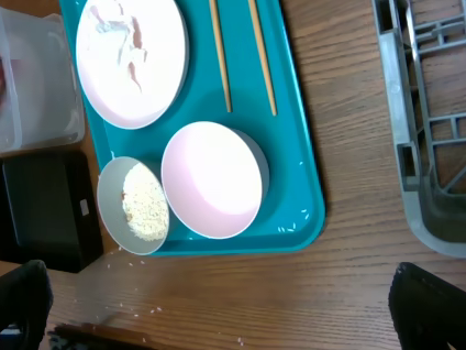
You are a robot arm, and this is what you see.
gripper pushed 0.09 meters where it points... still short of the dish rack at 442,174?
Yes
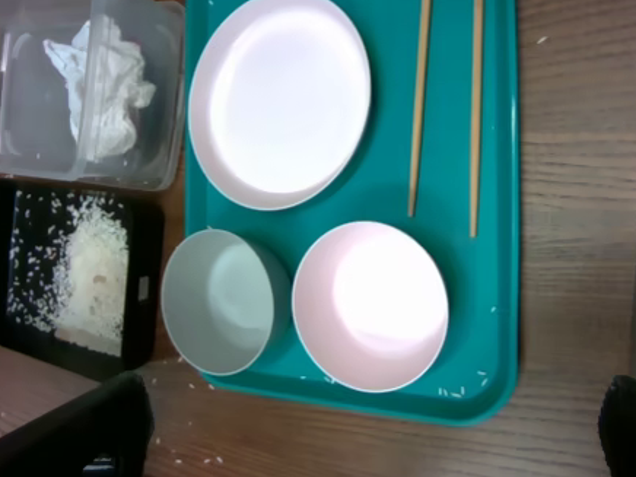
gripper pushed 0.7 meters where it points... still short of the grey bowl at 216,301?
No
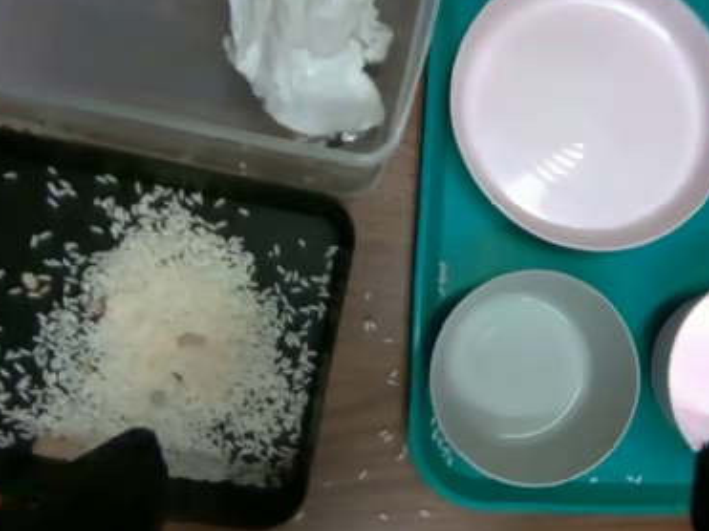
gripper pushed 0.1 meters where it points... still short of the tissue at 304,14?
Yes
